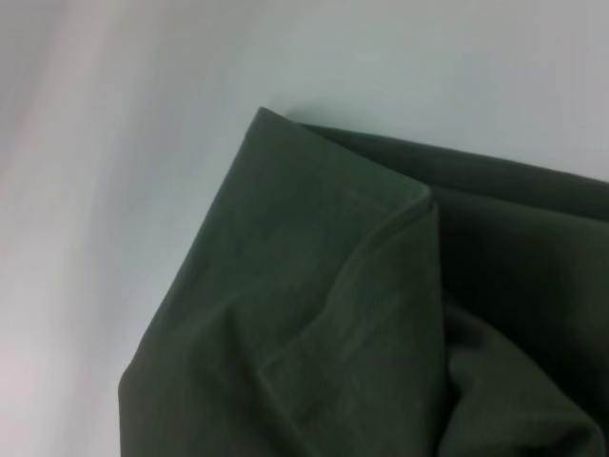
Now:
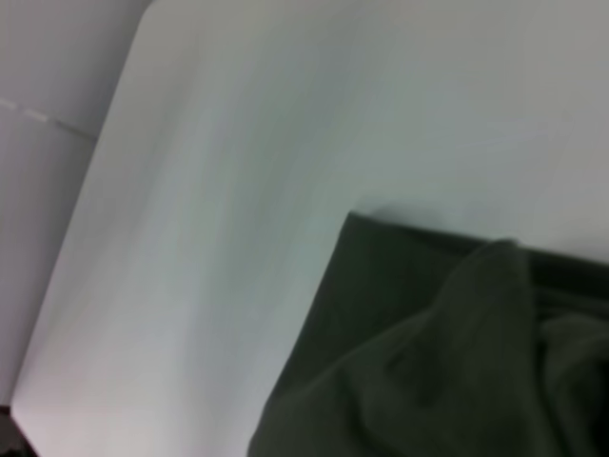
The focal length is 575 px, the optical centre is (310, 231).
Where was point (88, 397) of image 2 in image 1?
out of view
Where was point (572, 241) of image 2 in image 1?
[503, 144]
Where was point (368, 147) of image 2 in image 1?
[285, 35]
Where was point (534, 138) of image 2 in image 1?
[472, 27]
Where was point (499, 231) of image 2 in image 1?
[423, 133]
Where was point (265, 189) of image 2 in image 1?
[164, 83]
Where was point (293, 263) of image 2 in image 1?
[191, 167]
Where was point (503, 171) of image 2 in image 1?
[435, 65]
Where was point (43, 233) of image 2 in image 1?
out of view
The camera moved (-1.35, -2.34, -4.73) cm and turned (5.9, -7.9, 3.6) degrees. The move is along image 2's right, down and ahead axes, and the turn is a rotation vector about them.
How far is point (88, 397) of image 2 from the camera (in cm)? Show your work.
Match in image 1: out of view, so can't triangulate
Depth ≈ 61.9 cm
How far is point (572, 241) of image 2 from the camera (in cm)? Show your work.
Match in image 1: (503, 144)
Lens distortion: small
Corrected for the turn = (503, 144) rotated by (-5.9, 7.9, -3.6) degrees = (589, 186)
Shift in y = 186 - 241 = -55 px
Pixels from centre = 186 - 231 = -45 px
Depth = (focal length · move down - pixels from centre · move ahead) / shift = (575 · (-2.34) - (-45) · (-4.73)) / (-55) = (-1345.5 - 212.85) / (-55) = -1558.35 / (-55) = 28.3 cm
